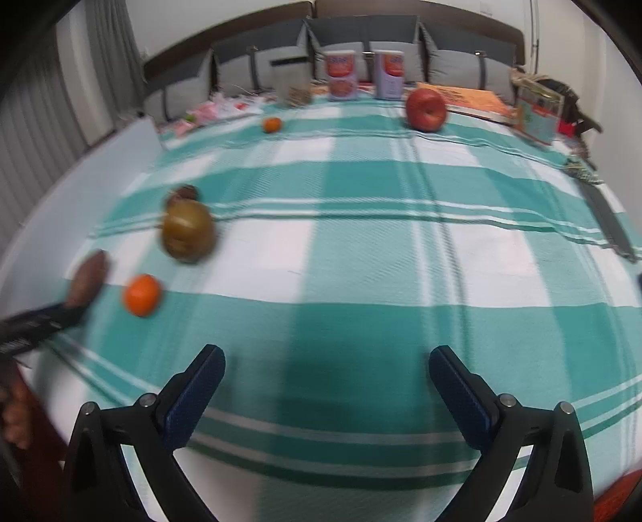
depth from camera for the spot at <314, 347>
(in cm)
12.8 cm.

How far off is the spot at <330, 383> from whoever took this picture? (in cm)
11.5 cm.

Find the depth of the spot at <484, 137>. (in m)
0.280 m.

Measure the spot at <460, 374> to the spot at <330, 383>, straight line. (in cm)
6.3 cm.

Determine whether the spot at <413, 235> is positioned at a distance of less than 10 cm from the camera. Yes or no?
No.

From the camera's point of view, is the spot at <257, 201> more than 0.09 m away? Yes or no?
Yes.

